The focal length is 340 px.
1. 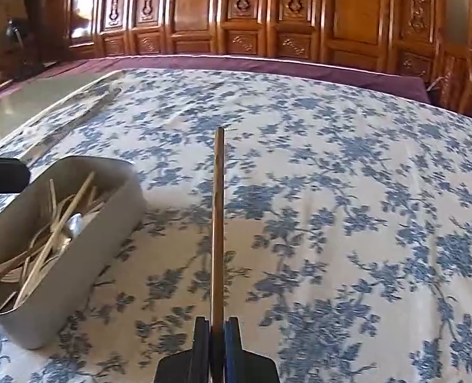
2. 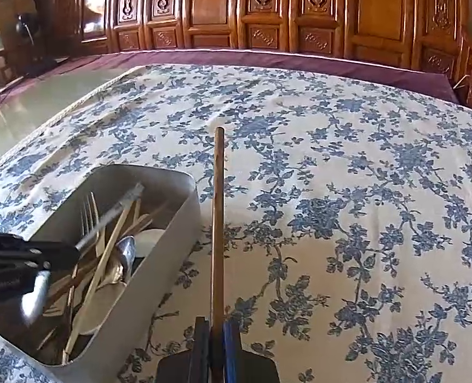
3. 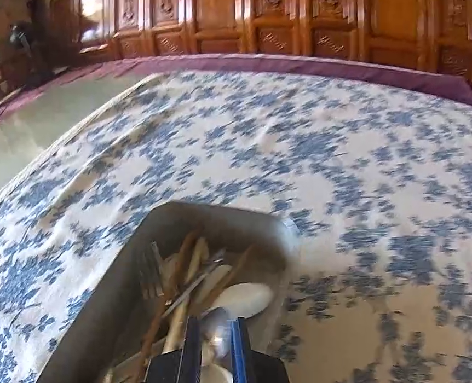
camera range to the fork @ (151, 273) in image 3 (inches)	10.4
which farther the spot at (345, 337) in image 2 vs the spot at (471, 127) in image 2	spot at (471, 127) in image 2
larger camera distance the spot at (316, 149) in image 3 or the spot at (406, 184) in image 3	spot at (316, 149) in image 3
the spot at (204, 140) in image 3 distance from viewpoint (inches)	18.7
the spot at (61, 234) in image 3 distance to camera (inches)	13.3
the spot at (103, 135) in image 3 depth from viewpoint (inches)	21.2
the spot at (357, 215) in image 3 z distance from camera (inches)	12.8
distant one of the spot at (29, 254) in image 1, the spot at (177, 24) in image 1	spot at (177, 24) in image 1
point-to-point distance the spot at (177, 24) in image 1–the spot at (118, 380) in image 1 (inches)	60.9
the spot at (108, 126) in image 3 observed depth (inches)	22.1
